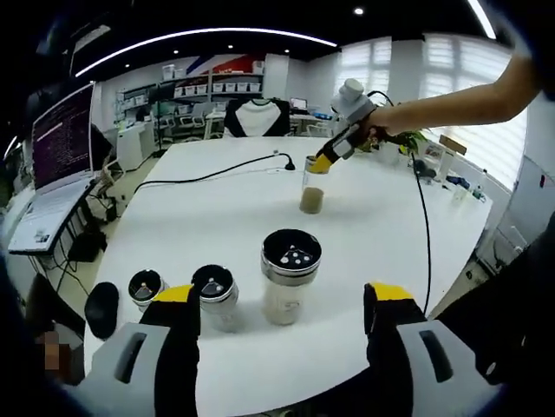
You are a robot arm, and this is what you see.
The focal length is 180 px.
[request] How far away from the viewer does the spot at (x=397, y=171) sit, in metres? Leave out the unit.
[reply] 0.823
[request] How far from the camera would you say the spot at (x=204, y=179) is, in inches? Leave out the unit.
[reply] 21.3
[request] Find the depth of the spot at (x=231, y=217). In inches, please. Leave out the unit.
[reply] 15.4
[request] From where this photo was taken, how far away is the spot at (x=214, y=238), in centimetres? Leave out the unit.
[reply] 32.9
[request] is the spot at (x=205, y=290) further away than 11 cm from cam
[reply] Yes
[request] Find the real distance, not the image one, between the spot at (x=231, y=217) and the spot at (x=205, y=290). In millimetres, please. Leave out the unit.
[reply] 254
